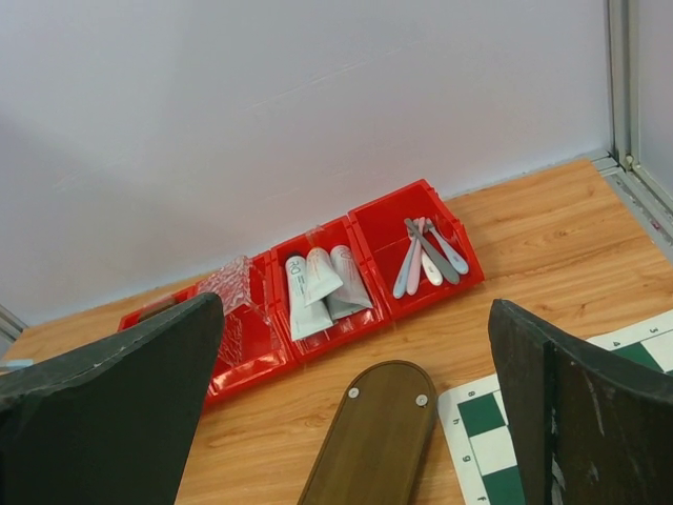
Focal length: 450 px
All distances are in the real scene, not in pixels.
d(the spot at pixel (260, 22), the spot at pixel (641, 359)):
23.3 inches
depth reading for the spot at pixel (68, 300):
37.1 inches
the spot at pixel (513, 143) z-depth:
26.6 inches
straight-line distance the spot at pixel (360, 251) to the spot at pixel (43, 65):
20.3 inches
the spot at pixel (513, 143) ↔ the spot at pixel (68, 300) distance:
35.0 inches
the spot at pixel (43, 65) observed depth:
25.8 inches
range to the spot at pixel (641, 359):
15.5 inches
